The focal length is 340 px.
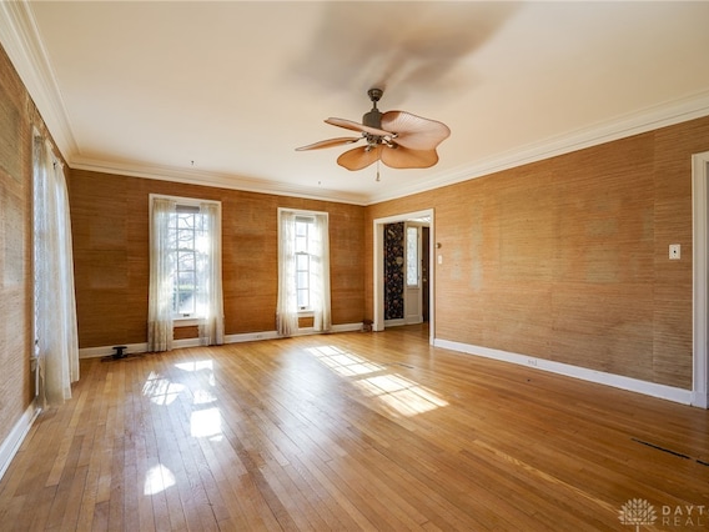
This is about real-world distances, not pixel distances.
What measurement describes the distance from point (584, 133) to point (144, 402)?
5399mm

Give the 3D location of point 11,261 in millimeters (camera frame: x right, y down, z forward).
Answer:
(-2418, -31, 2434)

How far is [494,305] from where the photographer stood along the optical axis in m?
4.79

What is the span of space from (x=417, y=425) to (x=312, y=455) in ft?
2.93

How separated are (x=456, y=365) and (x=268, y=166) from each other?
3950mm

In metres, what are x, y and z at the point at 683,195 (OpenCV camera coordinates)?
(3.07, -0.66, 3.14)

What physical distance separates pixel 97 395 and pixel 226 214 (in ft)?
10.8

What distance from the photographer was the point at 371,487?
77.3 inches

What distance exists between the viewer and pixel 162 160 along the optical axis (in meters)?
5.02

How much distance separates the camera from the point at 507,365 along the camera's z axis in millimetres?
4443

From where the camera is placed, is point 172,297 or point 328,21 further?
point 172,297

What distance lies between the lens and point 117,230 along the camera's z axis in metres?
5.14

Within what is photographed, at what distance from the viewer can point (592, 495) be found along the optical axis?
1.87 metres

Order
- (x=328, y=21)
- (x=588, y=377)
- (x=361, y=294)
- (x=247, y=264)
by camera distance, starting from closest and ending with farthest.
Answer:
(x=328, y=21)
(x=588, y=377)
(x=247, y=264)
(x=361, y=294)

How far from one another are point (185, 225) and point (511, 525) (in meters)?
5.67

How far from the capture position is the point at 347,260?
284 inches

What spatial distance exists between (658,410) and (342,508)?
3012 mm

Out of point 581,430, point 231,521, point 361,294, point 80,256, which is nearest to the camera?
point 231,521

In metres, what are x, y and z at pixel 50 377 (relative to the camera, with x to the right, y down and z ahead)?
(-2.71, 1.00, 3.07)

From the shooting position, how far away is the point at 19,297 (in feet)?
8.53

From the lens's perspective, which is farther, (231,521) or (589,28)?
(589,28)

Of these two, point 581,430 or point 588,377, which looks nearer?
point 581,430

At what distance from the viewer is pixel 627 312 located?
137 inches
